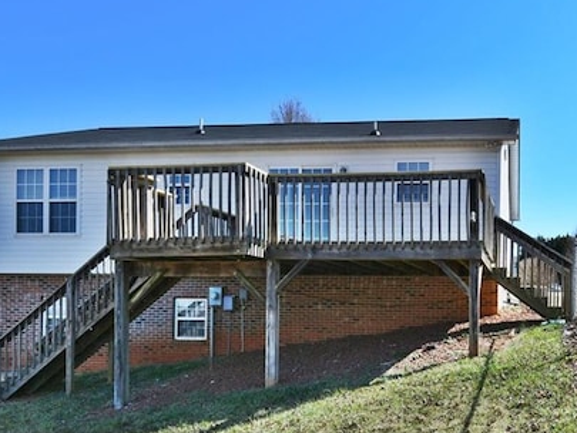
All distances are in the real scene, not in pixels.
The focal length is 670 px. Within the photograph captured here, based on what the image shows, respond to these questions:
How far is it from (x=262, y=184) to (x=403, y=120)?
8166 mm

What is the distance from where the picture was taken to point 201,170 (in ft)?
29.0

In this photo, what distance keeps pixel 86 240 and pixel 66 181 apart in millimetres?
1374

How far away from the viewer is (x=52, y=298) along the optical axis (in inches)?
452

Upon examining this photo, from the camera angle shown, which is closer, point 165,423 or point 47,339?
point 165,423

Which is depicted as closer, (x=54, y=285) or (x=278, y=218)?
(x=278, y=218)

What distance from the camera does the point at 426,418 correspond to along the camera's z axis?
6.20 meters

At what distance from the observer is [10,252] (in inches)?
580

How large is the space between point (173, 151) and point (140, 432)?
7521 millimetres

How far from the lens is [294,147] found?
1357 cm

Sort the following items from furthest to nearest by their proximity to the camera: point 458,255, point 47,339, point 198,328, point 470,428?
point 198,328, point 47,339, point 458,255, point 470,428

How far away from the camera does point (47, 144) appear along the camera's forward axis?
14622mm

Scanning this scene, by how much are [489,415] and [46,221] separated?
11.3 meters

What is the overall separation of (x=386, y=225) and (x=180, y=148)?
15.2 ft

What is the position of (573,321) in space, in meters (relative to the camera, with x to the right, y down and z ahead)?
(4.61, 1.69, 10.84)

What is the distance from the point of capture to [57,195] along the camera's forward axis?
577 inches

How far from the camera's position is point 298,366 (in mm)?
10520

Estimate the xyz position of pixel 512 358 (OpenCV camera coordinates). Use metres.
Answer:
(2.69, 1.70, 8.05)

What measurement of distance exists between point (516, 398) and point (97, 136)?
12.3 meters

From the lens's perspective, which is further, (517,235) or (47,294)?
(47,294)

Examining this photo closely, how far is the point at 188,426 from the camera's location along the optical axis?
7646 mm

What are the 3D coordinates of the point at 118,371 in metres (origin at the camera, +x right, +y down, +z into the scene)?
(-2.39, 2.18, 9.47)

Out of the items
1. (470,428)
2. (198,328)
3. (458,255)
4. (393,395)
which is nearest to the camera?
(470,428)
